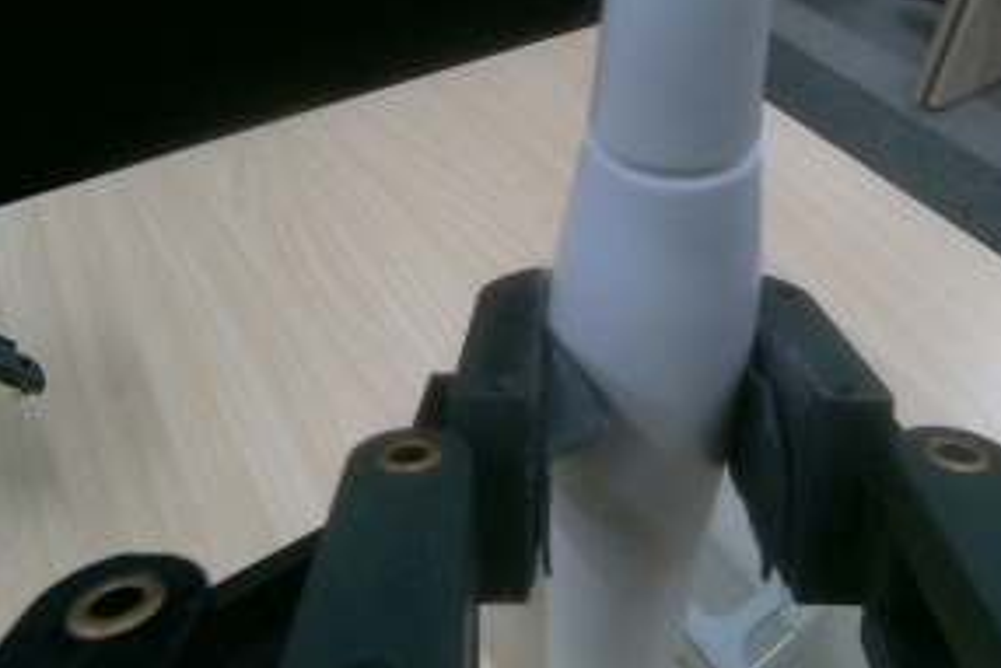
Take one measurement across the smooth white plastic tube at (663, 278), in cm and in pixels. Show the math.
Real span: about 2.3 cm
Endpoints: (555, 272), (758, 285)
Span in the image = sqrt((758 - 555)^2 + (285 - 272)^2) = 203 px
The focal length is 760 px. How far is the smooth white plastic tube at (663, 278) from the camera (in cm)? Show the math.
Depth = focal length * real span / span in the image = 760 * 2.3 / 203 = 8.6 cm
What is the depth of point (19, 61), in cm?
55.4
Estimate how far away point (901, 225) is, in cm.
46.1
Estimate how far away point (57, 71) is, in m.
0.571
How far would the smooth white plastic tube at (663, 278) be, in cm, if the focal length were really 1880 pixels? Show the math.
Depth = focal length * real span / span in the image = 1880 * 2.3 / 203 = 21.3 cm
